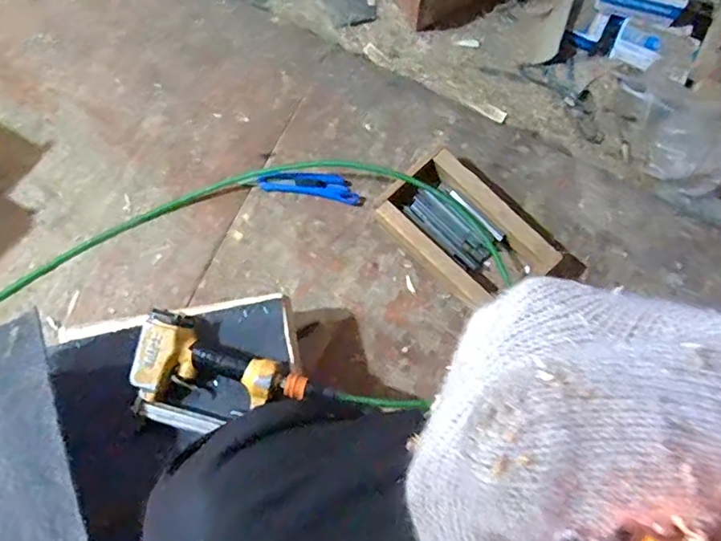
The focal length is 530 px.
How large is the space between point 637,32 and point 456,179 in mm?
368

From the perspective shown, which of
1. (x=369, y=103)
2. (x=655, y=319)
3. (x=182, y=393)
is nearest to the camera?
(x=655, y=319)

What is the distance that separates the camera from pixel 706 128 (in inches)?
29.30

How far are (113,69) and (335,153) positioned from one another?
38.1 centimetres

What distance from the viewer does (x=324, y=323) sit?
0.77 metres

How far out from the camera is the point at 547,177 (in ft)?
2.66

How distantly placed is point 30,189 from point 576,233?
2.749 feet

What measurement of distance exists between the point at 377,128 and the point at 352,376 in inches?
15.07

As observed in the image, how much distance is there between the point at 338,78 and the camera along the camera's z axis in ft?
2.79

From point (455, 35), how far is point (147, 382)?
70.7 centimetres

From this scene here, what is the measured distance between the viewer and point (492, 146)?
0.81m

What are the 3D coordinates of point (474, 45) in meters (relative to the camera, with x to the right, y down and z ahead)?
(0.187, -0.368, 0.868)

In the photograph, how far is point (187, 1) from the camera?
34.66 inches

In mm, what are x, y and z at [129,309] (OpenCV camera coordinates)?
(-339, 57, 780)

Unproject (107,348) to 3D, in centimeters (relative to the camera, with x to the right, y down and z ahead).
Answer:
(-31.3, 9.7, 65.7)

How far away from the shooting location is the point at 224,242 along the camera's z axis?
802 mm

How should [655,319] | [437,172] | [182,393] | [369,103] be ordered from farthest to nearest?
[369,103]
[437,172]
[182,393]
[655,319]

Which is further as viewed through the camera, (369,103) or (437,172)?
(369,103)

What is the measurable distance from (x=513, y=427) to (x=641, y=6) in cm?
88.8

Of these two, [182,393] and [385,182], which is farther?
[385,182]

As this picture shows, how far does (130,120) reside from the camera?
0.83m

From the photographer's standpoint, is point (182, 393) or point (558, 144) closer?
point (182, 393)

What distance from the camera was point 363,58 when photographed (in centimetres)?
86.3
